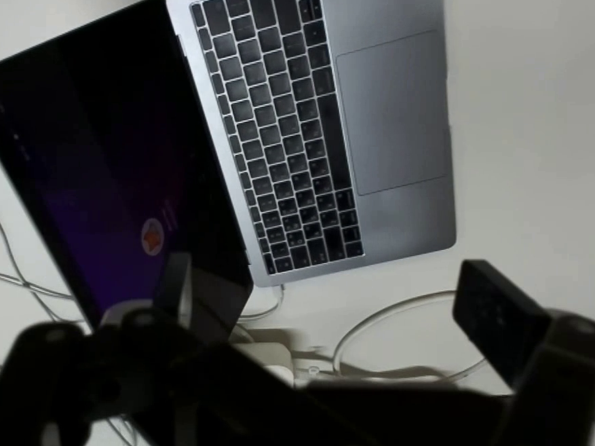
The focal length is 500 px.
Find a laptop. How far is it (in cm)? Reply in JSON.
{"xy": [232, 109], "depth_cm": 44.9}
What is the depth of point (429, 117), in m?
0.453
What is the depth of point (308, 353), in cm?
60.8
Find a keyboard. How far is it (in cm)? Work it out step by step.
Position in the image: (262, 34)
Opposite edges: (228, 140), (338, 112)
Size in pixels = √((338 − 228)² + (140 − 112)²) = 114 px
True size ≈ 10.3 cm
Depth = focal length × true size / size in pixels = 500 × 10.3 / 114 = 45.2 cm
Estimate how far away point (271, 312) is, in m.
0.575
